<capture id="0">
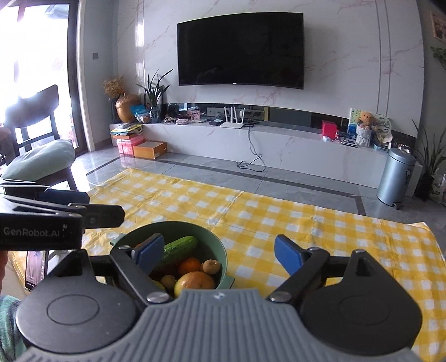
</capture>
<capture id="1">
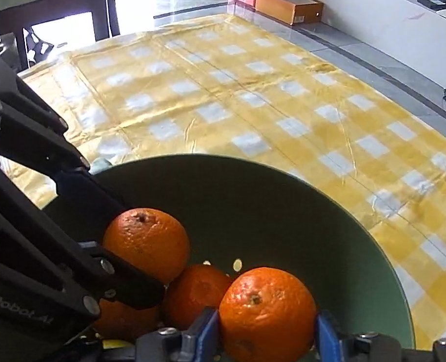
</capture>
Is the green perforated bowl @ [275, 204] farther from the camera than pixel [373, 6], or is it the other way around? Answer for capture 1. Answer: Pixel [373, 6]
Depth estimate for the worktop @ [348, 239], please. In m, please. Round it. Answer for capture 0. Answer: About 0.4m
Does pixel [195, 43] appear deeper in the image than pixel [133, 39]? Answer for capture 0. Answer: No
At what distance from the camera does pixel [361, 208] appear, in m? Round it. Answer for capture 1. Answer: About 0.3m
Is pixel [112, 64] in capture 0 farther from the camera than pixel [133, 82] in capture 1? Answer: Yes
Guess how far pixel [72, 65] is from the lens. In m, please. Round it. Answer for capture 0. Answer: About 1.8m
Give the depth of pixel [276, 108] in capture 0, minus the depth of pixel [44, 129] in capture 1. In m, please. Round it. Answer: 1.6m
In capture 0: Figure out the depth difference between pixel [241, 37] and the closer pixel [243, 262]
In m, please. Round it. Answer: About 1.1m
